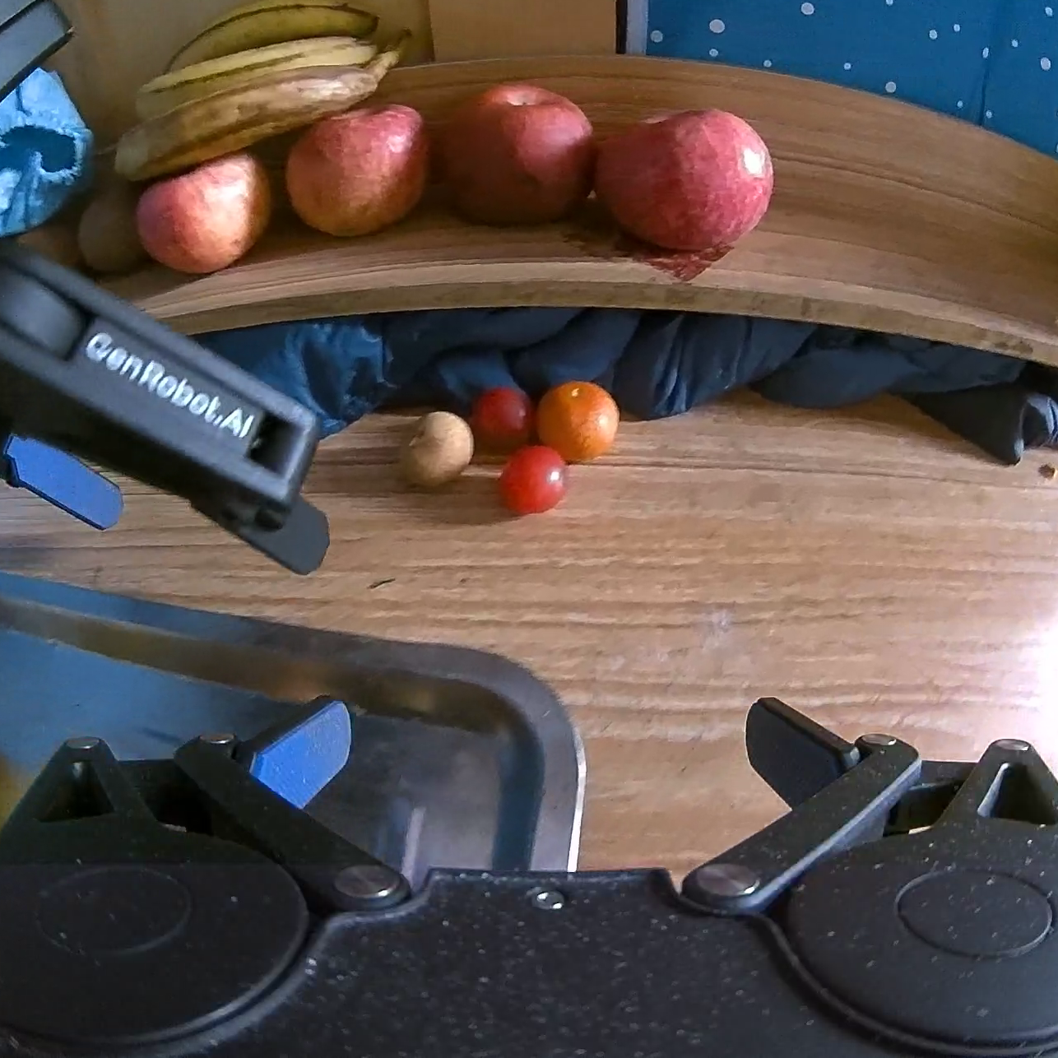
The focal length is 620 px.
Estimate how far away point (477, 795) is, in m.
0.164
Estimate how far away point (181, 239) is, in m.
0.200
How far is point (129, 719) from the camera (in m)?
0.175
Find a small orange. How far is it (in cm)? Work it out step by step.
Pixel: (574, 417)
Edges: (535, 422), (618, 422)
Apparent size = 618 − 535 = 83 px
Physical size ≈ 3.1 cm
Distance from the camera = focal length × physical size / apparent size = 620 × 3.1 / 83 = 23.2 cm
